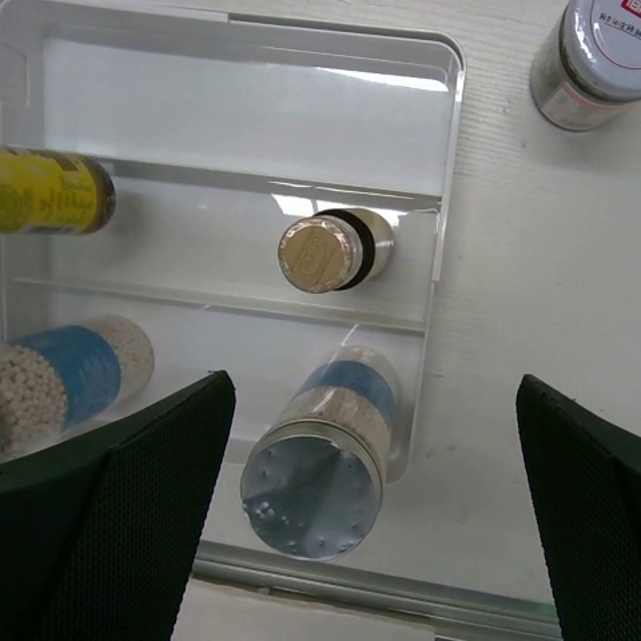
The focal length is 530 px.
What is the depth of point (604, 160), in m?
0.325
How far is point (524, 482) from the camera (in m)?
0.365
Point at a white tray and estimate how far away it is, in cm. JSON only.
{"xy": [233, 126], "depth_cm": 32.8}
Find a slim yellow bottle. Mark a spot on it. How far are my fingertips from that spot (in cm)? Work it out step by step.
Where the fingertips would meet: pixel (373, 386), depth ≈ 14.9 cm
Slim yellow bottle: pixel (23, 190), depth ≈ 23.6 cm
Ahead = object depth − fingertip depth = 23.6 − 14.9 = 8.7 cm
Right of the fingertips ≈ -16.4 cm
Down from the fingertips ≈ -8.0 cm
Straight-line distance = √(ahead² + right² + down²) = √(8.7² + (-16.4)² + (-8.0)²) = 20.2 cm
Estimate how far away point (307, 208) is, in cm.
33.6
